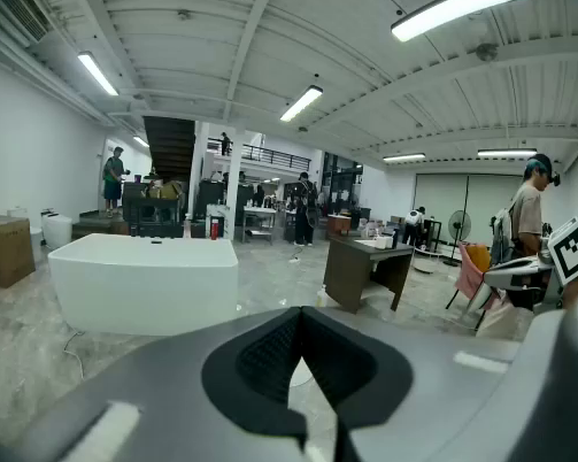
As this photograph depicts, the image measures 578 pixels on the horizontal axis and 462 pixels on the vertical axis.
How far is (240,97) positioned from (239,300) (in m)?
3.436

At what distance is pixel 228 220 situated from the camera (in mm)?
3502

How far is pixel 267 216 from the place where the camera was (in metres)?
4.153

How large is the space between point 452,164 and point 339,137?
3760 millimetres

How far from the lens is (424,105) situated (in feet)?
6.329

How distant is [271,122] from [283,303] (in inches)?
159.83

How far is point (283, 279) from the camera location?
2.304m

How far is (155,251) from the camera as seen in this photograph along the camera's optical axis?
1213 millimetres

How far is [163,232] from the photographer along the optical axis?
3086 mm

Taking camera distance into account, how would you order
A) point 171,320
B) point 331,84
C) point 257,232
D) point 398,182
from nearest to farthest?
point 171,320
point 331,84
point 257,232
point 398,182

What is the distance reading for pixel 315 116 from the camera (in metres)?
3.280

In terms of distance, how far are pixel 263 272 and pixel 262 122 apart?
3.559 m

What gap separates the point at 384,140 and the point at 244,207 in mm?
3994

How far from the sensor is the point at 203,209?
387.6 cm

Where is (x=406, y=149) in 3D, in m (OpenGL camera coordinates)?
(3.219, 2.230, -3.865)

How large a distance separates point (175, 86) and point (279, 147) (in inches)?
156.36

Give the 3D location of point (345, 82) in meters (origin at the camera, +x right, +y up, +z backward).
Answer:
(0.805, 2.210, -1.969)

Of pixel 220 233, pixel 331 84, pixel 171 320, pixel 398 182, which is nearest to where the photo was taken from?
pixel 171 320

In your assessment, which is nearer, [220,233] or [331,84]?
[331,84]

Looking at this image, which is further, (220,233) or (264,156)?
(264,156)

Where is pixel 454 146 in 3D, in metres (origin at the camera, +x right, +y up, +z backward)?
(4.133, 2.096, -2.951)

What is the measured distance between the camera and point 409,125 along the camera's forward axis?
273.6 centimetres

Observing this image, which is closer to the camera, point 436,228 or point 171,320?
point 171,320
